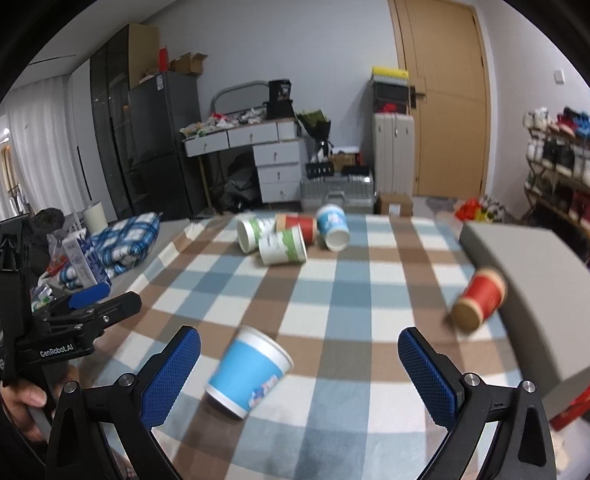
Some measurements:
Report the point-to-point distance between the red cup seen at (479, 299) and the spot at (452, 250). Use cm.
23.6 centimetres
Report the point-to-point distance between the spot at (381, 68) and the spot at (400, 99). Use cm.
26.5 centimetres
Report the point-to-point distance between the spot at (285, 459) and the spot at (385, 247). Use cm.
43.6 centimetres
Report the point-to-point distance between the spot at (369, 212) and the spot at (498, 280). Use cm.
126.7 centimetres
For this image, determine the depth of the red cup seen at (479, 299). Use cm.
24.2 centimetres
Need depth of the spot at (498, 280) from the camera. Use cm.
24.9 centimetres
